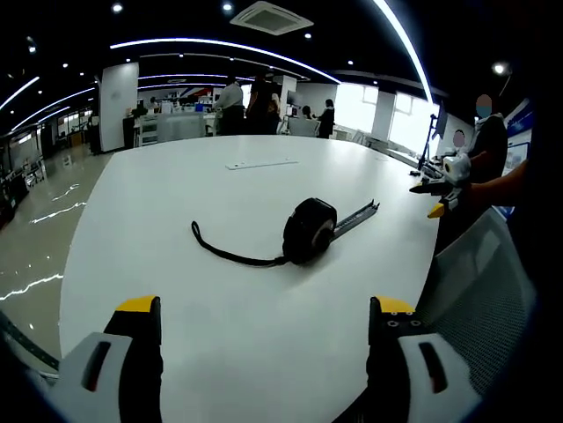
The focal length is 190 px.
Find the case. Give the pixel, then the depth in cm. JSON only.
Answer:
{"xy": [308, 229], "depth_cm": 23.2}

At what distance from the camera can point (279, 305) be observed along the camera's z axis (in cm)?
19.9

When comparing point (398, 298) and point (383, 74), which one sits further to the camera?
point (383, 74)

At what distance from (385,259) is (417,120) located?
19.236ft

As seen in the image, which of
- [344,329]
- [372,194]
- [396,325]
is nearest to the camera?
[396,325]

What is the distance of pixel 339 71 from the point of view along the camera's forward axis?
14.604 ft

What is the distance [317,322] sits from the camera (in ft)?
0.598

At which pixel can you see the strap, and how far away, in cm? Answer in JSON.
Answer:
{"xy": [230, 256], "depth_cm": 24.8}

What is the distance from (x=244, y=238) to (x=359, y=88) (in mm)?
6834

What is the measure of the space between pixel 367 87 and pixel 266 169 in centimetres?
644.1

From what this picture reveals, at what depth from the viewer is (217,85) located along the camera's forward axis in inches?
214.20

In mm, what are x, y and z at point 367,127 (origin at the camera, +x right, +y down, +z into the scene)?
(3026, -2837, 5012)

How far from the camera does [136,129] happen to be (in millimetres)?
2180

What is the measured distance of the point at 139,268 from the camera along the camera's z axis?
200 millimetres

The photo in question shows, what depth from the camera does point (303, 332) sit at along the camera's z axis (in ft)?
0.557

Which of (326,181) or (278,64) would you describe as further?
(278,64)

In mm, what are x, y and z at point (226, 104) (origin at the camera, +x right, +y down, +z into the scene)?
(-772, -1781, 2556)

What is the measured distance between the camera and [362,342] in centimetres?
15.8

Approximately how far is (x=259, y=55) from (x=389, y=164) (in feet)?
17.415
